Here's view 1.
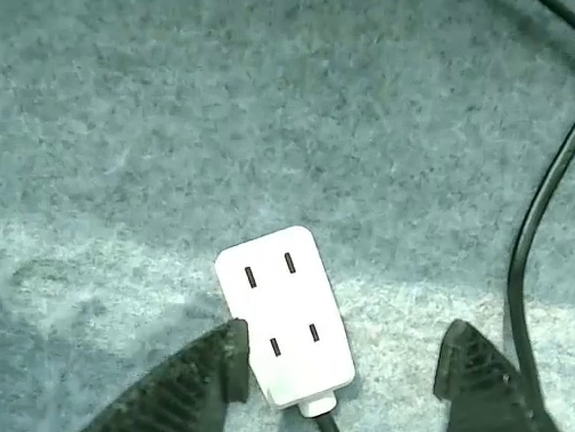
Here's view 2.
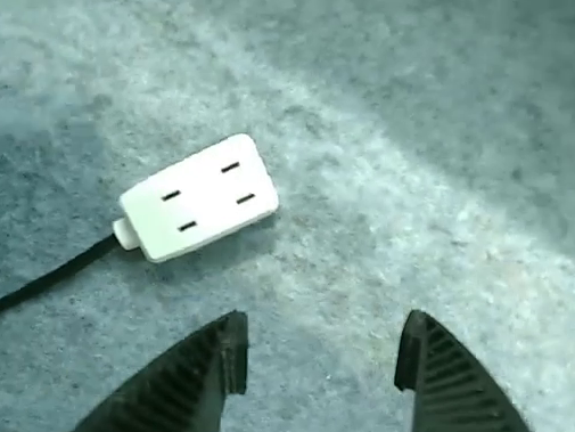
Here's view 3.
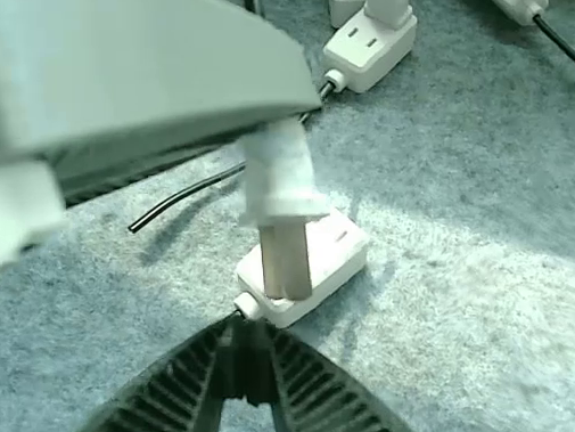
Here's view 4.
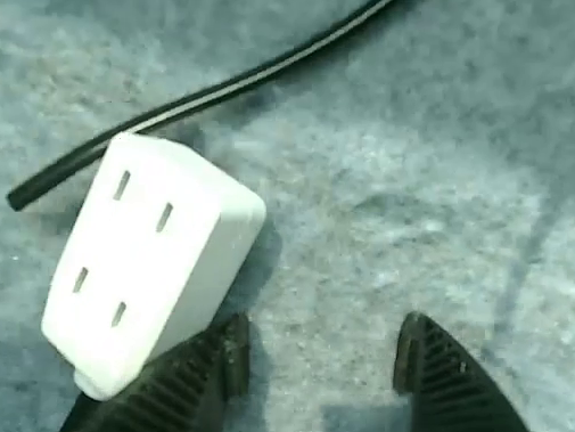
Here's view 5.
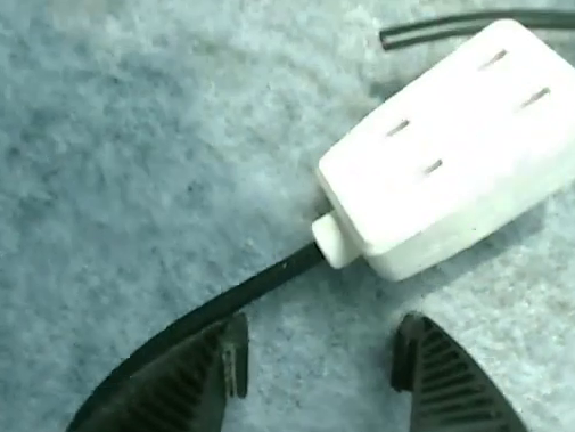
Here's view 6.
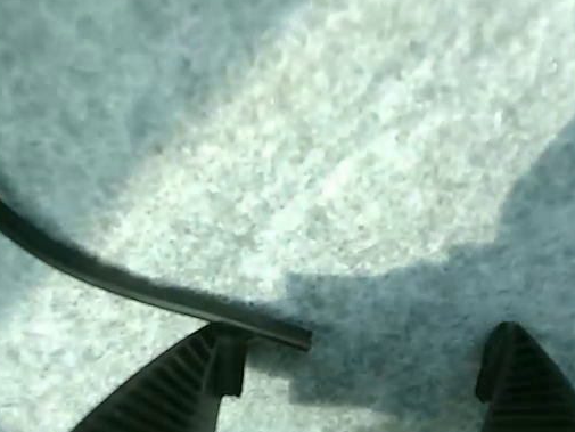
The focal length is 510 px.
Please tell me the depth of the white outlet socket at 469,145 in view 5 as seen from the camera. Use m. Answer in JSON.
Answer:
{"answer_m": 0.094}
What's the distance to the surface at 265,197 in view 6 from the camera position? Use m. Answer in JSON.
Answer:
{"answer_m": 0.097}
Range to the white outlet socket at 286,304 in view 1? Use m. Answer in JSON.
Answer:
{"answer_m": 0.147}
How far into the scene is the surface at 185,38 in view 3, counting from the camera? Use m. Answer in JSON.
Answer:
{"answer_m": 0.070}
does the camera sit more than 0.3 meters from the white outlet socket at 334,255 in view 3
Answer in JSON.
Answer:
{"answer": false}
